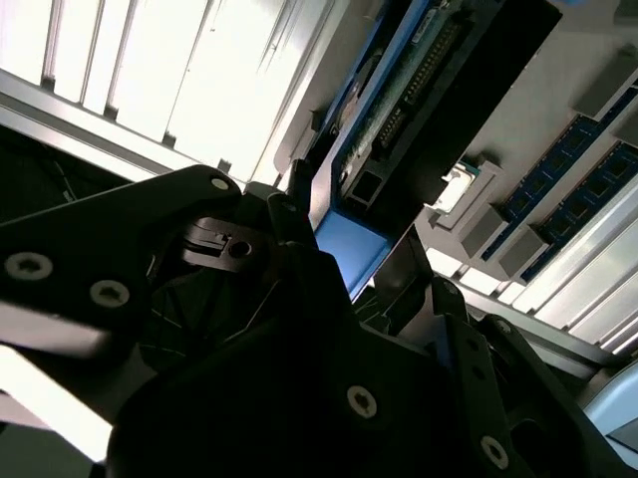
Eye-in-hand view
From where this photo was taken, how far away is the spot at (484, 107)? Answer in centimeters. Digits only. 9.8
Kindly provide the distance between the spot at (77, 271) and the spot at (285, 74). Answer in centimeters. Digits only. 20.7
I'd like the distance from the camera to the spot at (285, 74). Answer in centimeters. Digits only. 24.1
Camera distance of the spot at (480, 353)? Answer in centimeters. Digits only. 9.3
what depth is the spot at (417, 84) at
Answer in centimeters. Digits only. 10.0
